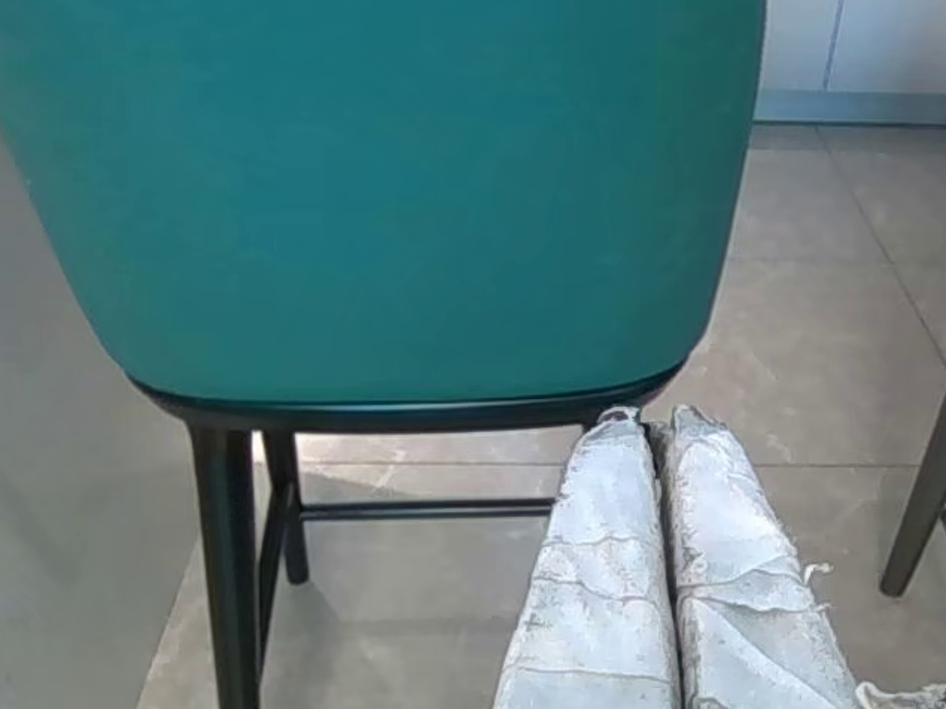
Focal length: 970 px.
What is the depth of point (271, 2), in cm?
37.4
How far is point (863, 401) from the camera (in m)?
1.50
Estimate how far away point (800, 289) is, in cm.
173.6
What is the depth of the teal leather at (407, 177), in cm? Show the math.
True size: about 34.3 cm
Endpoints: (24, 177), (739, 177)
Apparent size = 739 - 24 = 715 px
Depth = focal length * true size / apparent size = 970 * 34.3 / 715 = 46.5 cm
